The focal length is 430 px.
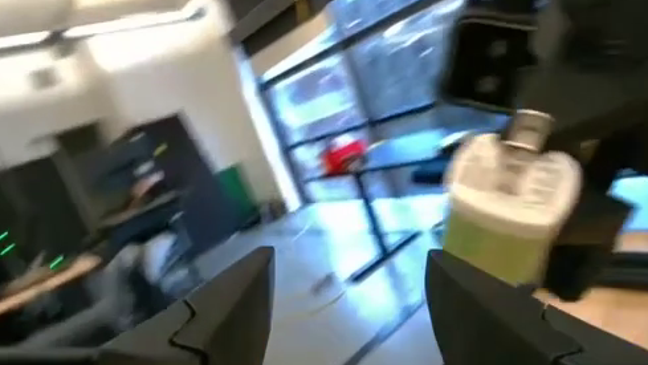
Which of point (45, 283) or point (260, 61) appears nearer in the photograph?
point (45, 283)

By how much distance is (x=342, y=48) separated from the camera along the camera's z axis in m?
4.151

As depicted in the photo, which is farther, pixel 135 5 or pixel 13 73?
pixel 135 5

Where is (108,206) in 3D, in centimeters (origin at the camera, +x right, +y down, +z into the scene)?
(-152.5, 16.9, 295.6)

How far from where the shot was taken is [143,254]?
10.656 feet

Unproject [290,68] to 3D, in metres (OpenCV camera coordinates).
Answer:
(-0.366, -1.234, 4.676)

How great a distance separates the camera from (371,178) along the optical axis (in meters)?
4.430

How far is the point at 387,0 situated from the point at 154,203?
2504 mm

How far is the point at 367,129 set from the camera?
4.309 m

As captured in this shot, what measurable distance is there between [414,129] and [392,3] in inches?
42.98

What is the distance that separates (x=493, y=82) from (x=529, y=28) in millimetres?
30

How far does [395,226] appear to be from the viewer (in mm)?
3711

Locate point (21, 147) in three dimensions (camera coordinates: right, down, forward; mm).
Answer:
(-2673, -304, 3671)

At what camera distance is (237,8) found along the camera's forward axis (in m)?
4.742

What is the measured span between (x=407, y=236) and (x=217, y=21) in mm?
3418

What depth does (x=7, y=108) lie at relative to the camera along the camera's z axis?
3.635 metres

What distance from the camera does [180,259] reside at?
12.090ft

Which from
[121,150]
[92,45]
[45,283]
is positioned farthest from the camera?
[92,45]

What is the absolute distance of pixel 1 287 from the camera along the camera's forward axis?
2.560 m

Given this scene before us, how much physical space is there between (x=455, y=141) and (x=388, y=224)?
1.810 meters

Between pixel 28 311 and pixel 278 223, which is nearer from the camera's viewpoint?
pixel 28 311

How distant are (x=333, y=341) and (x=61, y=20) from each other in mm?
3596

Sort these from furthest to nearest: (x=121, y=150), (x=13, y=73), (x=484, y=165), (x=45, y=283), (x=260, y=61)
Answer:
(x=260, y=61) → (x=13, y=73) → (x=121, y=150) → (x=45, y=283) → (x=484, y=165)
